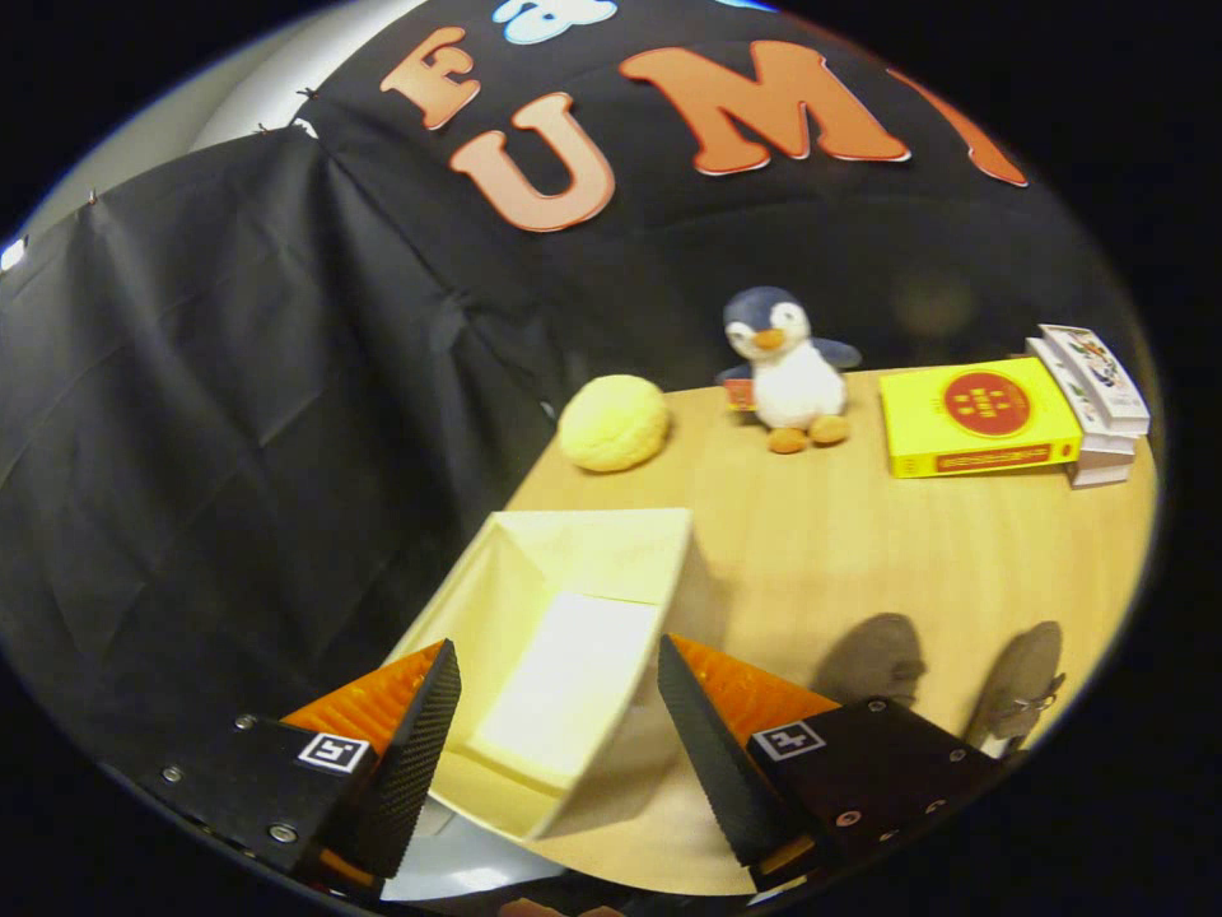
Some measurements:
In the picture, would the plush penguin be moved right or left to get to the cream storage box @ x=568, y=637?
Answer:
left
Image-space vertical direction needed to move the yellow ball onto the cream storage box @ x=568, y=637: up or down?
Answer:
down
Relative to the photo, should the plush penguin be pushed down or up so it arrives at the cream storage box @ x=568, y=637?
Answer:
down
